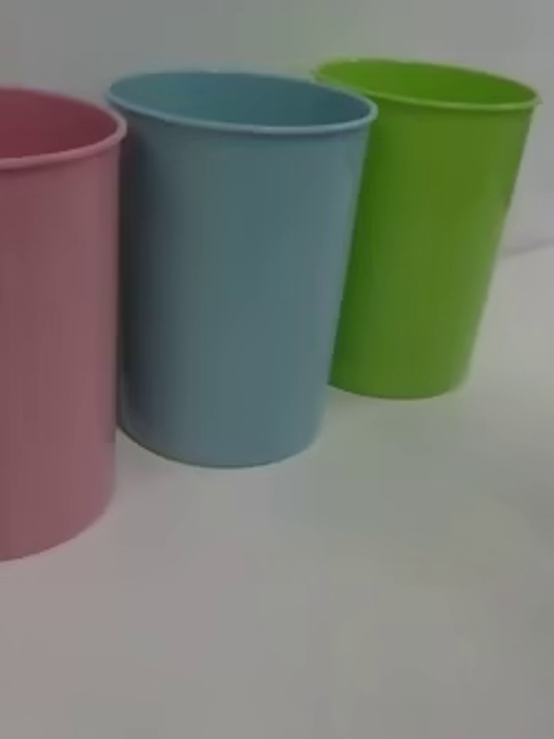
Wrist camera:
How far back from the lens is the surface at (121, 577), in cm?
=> approximately 48.1 cm
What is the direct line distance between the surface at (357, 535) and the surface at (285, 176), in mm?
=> approximately 216 mm
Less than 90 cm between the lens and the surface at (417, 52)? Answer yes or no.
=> yes
